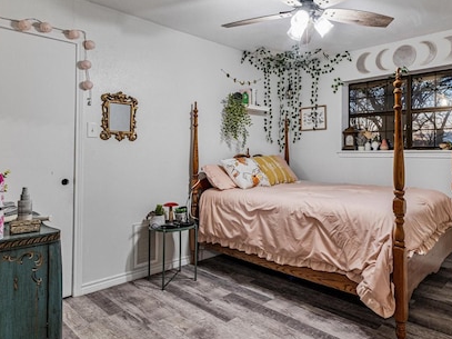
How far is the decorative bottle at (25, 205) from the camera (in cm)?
157.4
